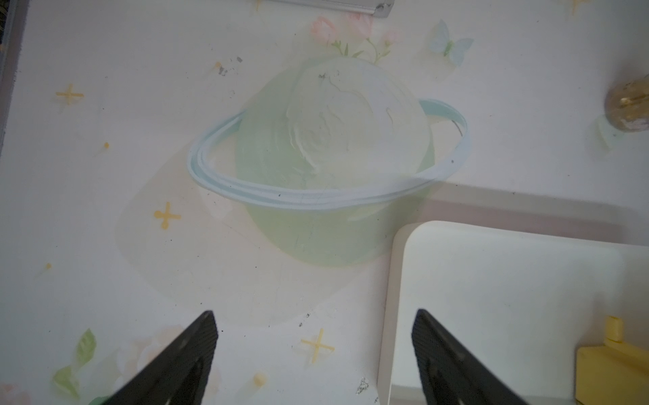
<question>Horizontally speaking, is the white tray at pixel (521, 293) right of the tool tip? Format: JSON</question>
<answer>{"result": true}</answer>
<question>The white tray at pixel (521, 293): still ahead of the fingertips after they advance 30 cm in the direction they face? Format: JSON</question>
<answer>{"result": false}</answer>
